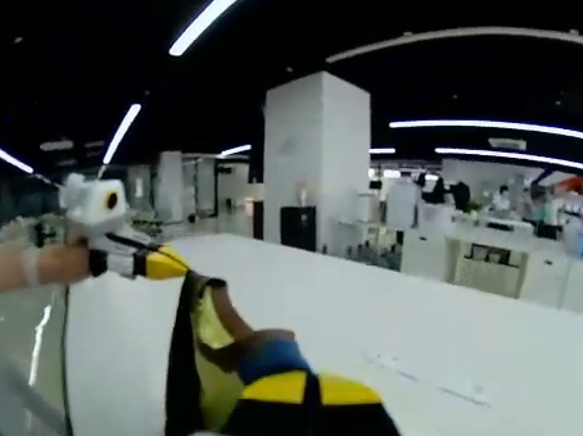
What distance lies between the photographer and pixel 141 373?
0.412m

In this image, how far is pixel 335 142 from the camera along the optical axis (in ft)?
9.888

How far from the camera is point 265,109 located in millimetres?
3541

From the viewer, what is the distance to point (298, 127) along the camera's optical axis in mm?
3101

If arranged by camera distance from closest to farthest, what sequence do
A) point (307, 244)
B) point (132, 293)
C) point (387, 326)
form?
point (387, 326) < point (132, 293) < point (307, 244)

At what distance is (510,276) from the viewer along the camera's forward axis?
3.035 m

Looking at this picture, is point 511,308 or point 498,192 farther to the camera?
point 498,192

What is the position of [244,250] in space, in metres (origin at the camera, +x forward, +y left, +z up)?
(1.471, 0.260, -0.179)

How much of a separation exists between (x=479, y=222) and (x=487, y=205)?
2.853 feet

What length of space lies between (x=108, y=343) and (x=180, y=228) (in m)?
5.234

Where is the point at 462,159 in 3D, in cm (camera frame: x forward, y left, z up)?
(545.6, -406.9, 152.3)

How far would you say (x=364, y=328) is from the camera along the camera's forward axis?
0.621m

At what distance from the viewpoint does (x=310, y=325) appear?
2.140 ft

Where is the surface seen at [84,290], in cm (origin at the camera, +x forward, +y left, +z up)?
(79.3, 81.4, -25.1)

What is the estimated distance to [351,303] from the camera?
0.783m

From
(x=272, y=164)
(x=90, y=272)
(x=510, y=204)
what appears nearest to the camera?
(x=90, y=272)

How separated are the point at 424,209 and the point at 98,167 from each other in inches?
264.31

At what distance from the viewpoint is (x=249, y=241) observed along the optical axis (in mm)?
1682

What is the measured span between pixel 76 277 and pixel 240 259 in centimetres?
103.1

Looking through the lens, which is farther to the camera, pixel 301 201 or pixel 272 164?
pixel 272 164

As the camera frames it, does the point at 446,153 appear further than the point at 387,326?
Yes

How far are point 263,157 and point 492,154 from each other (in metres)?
5.089

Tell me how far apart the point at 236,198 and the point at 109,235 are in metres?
6.103
